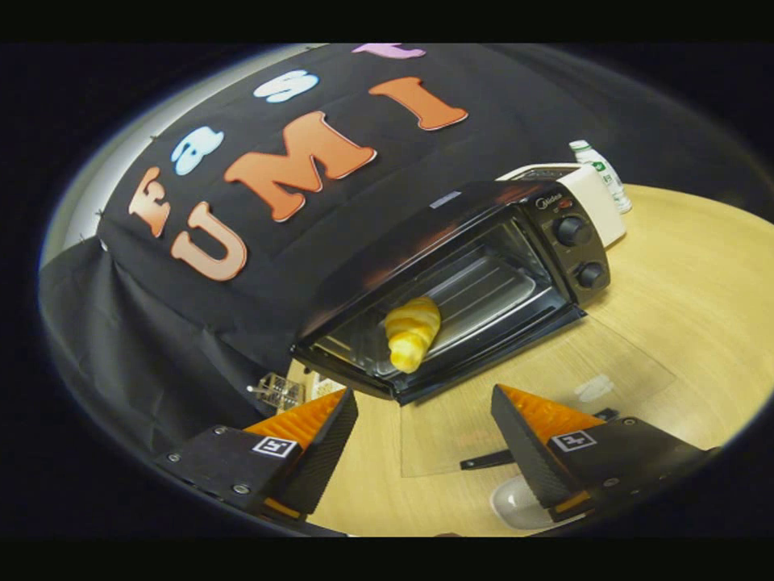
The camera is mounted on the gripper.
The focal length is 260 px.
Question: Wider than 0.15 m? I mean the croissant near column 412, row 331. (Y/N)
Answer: N

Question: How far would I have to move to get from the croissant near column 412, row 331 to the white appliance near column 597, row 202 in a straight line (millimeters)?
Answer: Close to 332 mm.

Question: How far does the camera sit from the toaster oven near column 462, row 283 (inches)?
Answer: Maybe 15.8 in.

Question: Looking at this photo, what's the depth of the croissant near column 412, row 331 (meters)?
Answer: Somewhere near 0.328 m.

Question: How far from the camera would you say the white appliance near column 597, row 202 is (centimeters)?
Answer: About 28.4 cm.

